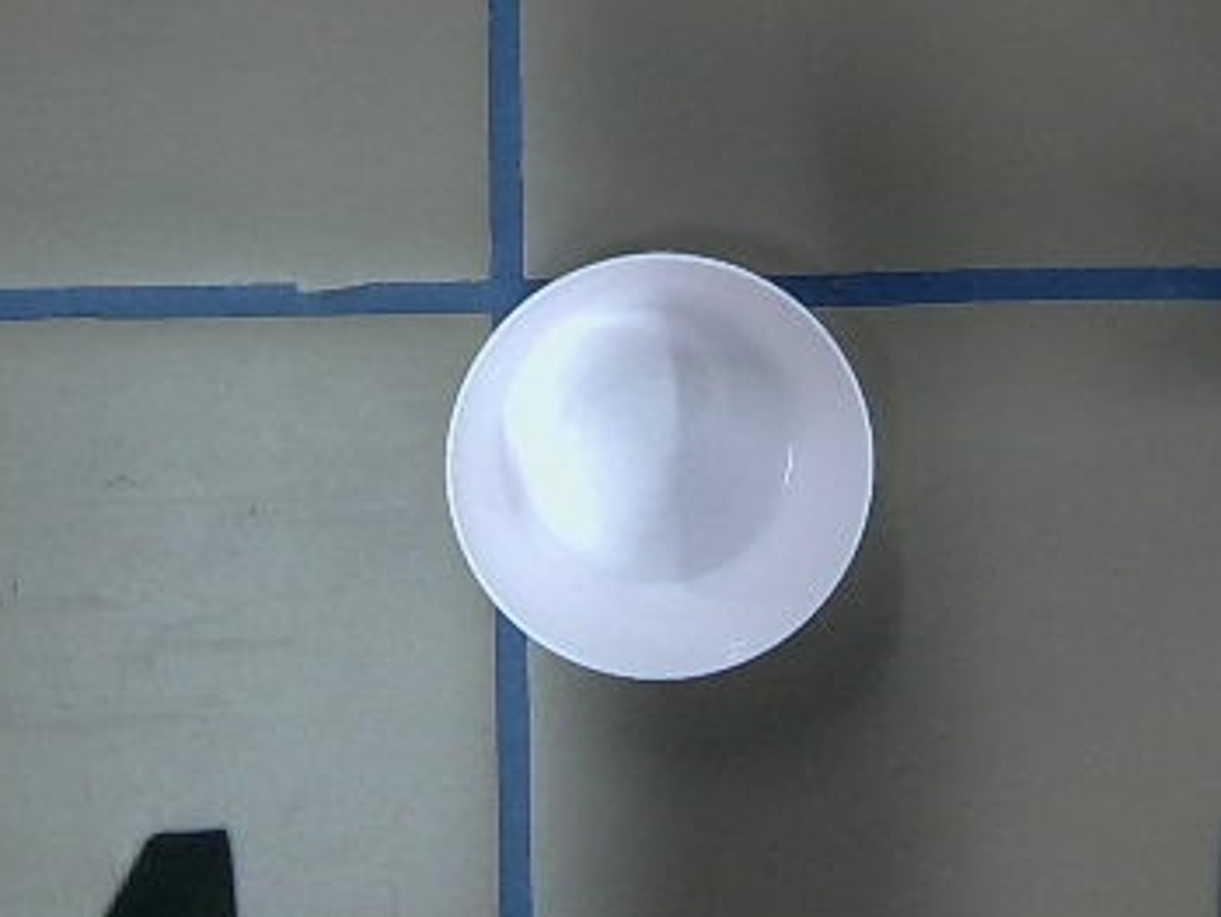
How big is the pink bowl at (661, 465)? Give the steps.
Actual size ≈ 12.2 cm
Edge pixels: (662, 252), (662, 681)
Apparent size = 681 - 252 = 429 px
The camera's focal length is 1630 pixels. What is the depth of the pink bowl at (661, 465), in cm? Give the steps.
Distance = focal length * actual size / apparent size = 1630 * 12.2 / 429 = 46.4 cm
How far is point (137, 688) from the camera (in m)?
0.500
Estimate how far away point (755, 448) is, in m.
0.488
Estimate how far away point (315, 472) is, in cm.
49.5
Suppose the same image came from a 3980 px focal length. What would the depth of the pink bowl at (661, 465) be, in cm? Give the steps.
Distance = focal length * actual size / apparent size = 3980 * 12.2 / 429 = 113.2 cm
